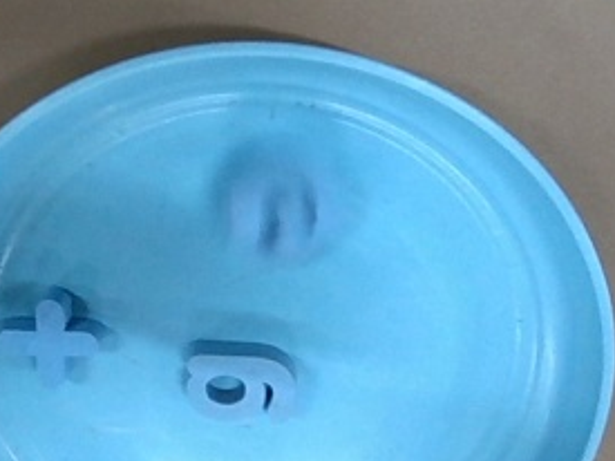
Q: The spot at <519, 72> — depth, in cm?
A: Somewhere near 23.2 cm.
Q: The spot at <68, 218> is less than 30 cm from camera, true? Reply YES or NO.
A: YES
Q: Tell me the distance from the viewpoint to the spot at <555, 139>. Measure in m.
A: The camera is 0.239 m from the spot at <555, 139>.
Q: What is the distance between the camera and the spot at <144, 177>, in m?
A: About 0.234 m.
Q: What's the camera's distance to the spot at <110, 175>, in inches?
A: Approximately 9.1 in.
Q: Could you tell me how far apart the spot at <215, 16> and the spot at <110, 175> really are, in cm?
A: ~5.1 cm
